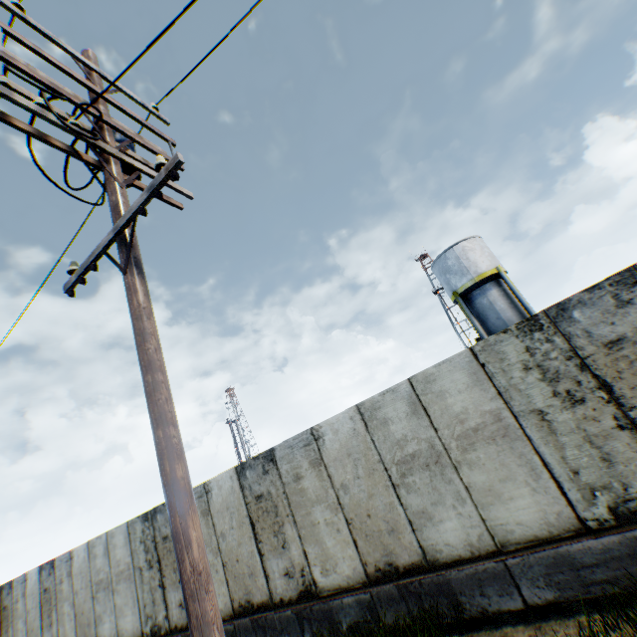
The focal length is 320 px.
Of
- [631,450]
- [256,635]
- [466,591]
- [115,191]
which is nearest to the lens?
[115,191]

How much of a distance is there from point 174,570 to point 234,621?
2.27m

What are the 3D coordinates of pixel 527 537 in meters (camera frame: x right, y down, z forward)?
(3.12, 3.28, 4.77)

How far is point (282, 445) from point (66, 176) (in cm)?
616

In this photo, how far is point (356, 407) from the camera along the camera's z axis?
6461 millimetres

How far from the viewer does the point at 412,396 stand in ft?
19.5

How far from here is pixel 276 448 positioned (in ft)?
24.0

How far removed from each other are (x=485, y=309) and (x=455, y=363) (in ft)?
60.4

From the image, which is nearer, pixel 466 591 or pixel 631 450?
pixel 631 450

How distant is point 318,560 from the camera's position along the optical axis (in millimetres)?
6395

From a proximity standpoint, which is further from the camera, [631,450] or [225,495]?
[225,495]

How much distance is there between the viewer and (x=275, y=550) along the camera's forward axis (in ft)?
22.7

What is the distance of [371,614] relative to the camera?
5.69 meters

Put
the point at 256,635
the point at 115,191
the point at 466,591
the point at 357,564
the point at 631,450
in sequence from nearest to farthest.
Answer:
the point at 115,191 < the point at 631,450 < the point at 466,591 < the point at 357,564 < the point at 256,635

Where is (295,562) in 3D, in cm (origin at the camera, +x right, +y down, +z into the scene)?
(-49, 510, 664)

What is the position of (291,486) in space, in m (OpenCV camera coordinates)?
(-0.60, 3.67, 6.97)

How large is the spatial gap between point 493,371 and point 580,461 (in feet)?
5.32

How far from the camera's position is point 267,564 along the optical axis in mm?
6980

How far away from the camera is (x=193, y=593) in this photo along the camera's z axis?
88.9 inches

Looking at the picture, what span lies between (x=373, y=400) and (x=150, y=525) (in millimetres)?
7839

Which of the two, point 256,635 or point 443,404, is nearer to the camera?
point 443,404

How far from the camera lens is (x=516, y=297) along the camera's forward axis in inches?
823

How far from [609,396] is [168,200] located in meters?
7.09
